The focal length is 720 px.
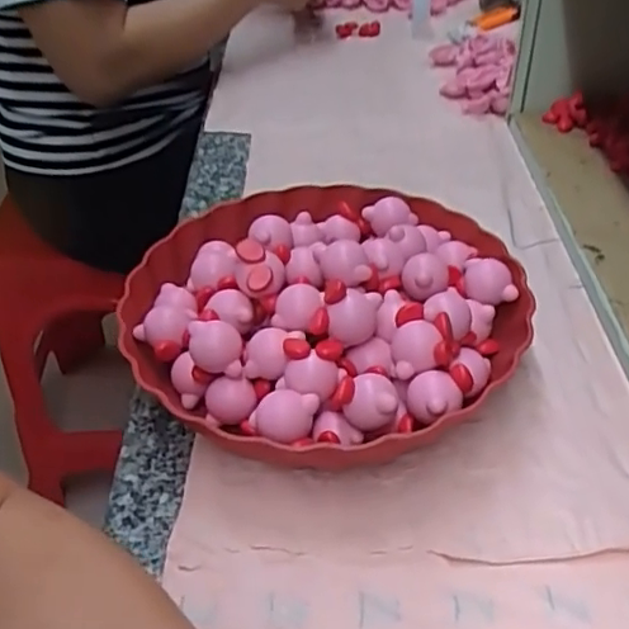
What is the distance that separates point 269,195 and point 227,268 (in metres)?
0.098

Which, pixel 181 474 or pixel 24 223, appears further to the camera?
pixel 24 223

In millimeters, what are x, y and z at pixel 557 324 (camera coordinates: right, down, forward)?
(165, 6, 484)

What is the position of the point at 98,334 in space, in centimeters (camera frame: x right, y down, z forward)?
(-47.6, 4.3, 158.3)

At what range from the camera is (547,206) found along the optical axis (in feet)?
1.956

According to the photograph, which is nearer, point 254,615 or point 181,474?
point 254,615

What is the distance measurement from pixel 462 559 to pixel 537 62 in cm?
55.2

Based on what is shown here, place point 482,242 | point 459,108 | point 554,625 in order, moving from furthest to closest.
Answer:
point 459,108
point 482,242
point 554,625

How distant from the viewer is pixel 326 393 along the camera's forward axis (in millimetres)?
385

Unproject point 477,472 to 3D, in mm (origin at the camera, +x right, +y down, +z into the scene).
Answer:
(90, 87, 394)

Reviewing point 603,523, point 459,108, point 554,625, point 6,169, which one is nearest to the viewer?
point 554,625

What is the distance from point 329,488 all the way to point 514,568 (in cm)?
10.3

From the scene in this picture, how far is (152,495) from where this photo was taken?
1.278 feet

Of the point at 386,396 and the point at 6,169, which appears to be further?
the point at 6,169

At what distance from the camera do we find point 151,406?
1.443 ft

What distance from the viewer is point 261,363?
40.3cm

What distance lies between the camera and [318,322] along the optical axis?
399 millimetres

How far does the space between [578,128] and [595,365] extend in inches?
12.61

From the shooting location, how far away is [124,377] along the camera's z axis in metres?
1.598

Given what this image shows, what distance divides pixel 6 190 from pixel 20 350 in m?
0.297

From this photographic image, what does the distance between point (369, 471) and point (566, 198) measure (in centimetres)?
31.8

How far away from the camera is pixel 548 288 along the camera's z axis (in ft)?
1.714

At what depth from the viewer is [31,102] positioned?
2.676 ft
